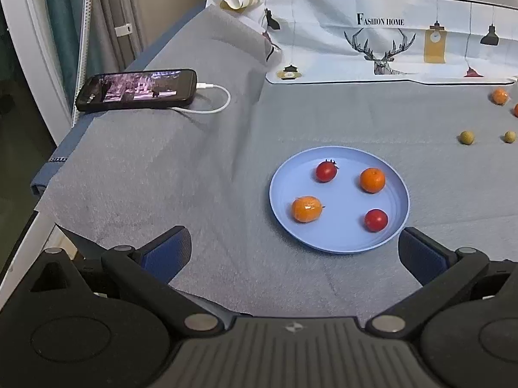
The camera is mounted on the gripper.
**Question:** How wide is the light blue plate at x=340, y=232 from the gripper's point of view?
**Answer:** 20.0 centimetres

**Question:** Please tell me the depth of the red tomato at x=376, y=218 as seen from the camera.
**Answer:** 41.2 centimetres

